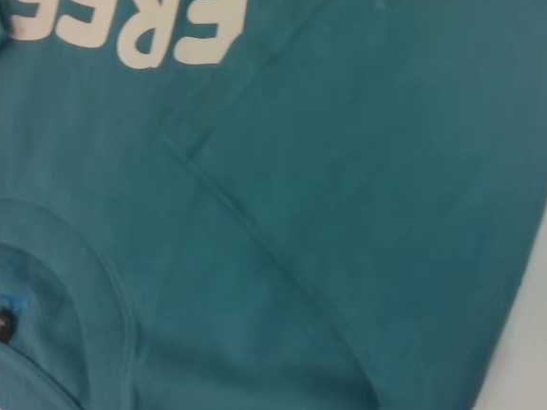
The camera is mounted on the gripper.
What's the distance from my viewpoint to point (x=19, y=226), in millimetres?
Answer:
302 millimetres from the camera.
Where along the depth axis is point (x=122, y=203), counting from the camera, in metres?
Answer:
0.280 metres from the camera.
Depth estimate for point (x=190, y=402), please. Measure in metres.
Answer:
0.247 metres from the camera.
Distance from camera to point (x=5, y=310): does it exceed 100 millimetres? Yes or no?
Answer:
yes
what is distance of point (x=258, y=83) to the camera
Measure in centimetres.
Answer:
26.2 centimetres from the camera.
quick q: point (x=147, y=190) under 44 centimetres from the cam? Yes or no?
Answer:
yes
